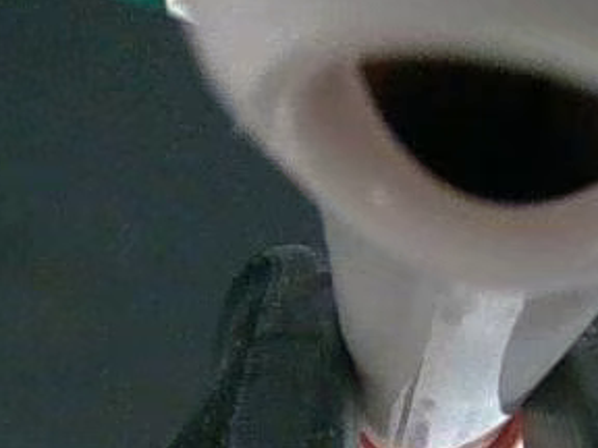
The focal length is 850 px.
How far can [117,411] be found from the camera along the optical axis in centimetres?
38.3

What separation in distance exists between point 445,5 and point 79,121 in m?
0.475

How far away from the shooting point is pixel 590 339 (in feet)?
0.238

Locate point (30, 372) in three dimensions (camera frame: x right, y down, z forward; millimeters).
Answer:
(-120, 67, 391)

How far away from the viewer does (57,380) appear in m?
0.390

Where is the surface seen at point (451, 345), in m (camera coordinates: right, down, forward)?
(0.012, 0.009, 0.063)

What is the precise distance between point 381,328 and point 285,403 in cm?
1.0

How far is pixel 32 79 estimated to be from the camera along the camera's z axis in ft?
1.693

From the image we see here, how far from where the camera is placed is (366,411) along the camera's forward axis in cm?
8.4

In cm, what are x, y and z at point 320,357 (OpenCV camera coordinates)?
(0.2, 1.2, 7.4)

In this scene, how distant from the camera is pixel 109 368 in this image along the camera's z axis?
0.397 metres

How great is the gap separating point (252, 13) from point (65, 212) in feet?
1.376

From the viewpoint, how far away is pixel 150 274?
1.424 ft

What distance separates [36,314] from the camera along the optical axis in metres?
0.410

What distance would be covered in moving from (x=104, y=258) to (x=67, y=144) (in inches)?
3.32

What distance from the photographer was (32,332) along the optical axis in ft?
1.325
